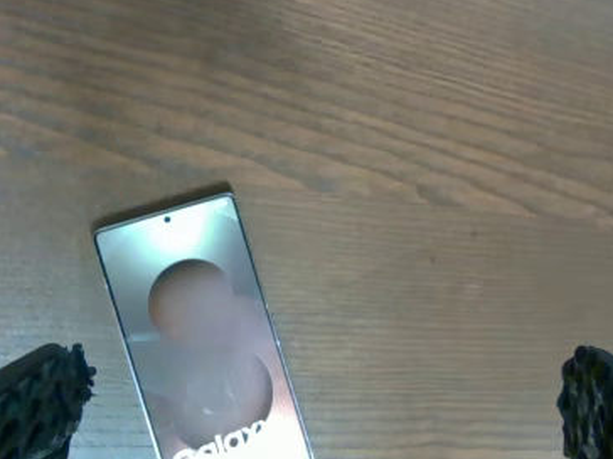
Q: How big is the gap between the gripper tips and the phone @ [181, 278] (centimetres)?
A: around 20.8 cm
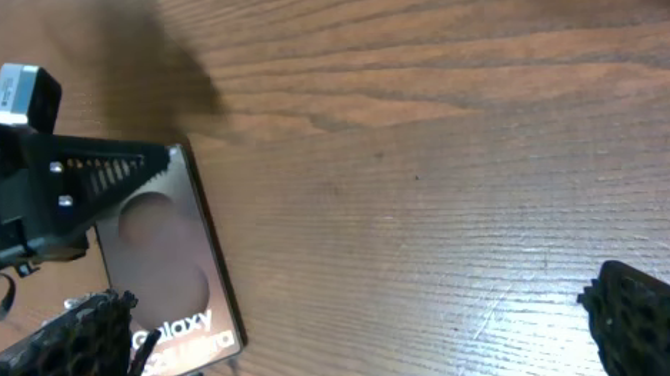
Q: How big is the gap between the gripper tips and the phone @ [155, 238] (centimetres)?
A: around 29.5 cm
